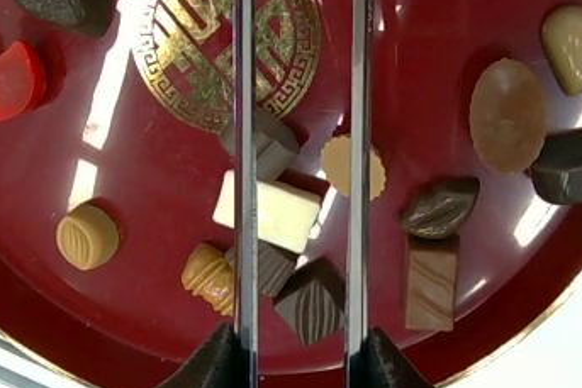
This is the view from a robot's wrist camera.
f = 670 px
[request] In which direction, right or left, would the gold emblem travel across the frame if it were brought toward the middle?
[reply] Right.
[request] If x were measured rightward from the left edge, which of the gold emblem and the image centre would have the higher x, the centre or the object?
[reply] The centre.
